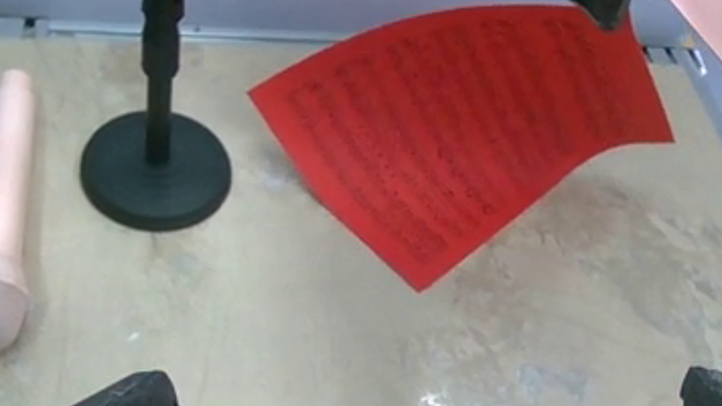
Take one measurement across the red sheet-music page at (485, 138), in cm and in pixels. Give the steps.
Real size ~ 16.1 cm
Edges: (413, 18), (526, 206)
Size in the image = sqrt((526 - 413)**2 + (206 - 18)**2) = 219 px
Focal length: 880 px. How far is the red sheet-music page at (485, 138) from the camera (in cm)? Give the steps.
Depth = focal length * real size / size in the image = 880 * 16.1 / 219 = 64.7 cm
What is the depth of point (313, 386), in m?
0.606
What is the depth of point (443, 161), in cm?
66.5
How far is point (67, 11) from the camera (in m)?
0.776
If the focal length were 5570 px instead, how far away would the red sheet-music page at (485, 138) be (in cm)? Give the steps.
Depth = focal length * real size / size in the image = 5570 * 16.1 / 219 = 409.5 cm
